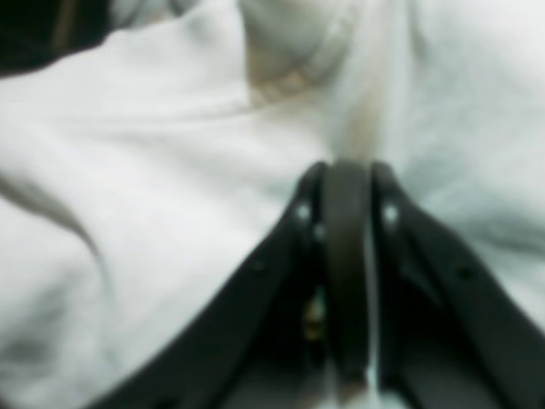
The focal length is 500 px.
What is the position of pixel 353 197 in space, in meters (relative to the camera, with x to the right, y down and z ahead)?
(0.017, -0.001, 0.099)

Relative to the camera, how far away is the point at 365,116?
132mm

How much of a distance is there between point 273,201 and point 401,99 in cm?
4.3

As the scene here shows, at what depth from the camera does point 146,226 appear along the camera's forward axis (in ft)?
0.442

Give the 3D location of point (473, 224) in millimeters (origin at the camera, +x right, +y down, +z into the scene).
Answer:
(51, 5, 120)

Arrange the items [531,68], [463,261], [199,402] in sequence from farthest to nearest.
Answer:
[531,68], [463,261], [199,402]

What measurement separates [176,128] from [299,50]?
39 millimetres

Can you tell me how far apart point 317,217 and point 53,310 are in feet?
0.251

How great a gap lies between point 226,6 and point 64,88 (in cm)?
5.1

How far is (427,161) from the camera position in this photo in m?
0.127

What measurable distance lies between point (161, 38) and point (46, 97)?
0.117 ft

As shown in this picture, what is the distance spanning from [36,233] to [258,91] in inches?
2.69

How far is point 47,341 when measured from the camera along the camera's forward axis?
0.135m

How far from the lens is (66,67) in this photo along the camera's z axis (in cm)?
15.5

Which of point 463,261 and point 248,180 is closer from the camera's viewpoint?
point 463,261

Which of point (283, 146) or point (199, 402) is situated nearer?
point (199, 402)

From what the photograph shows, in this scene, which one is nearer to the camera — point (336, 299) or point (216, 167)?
point (336, 299)

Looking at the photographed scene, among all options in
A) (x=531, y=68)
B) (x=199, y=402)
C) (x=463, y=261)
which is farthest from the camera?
(x=531, y=68)

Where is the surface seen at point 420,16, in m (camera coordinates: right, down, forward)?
(0.039, -0.049, 0.128)

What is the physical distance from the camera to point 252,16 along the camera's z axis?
137 mm

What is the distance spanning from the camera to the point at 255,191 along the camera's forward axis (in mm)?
135

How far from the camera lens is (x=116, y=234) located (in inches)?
5.29

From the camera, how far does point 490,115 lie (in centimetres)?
12.1
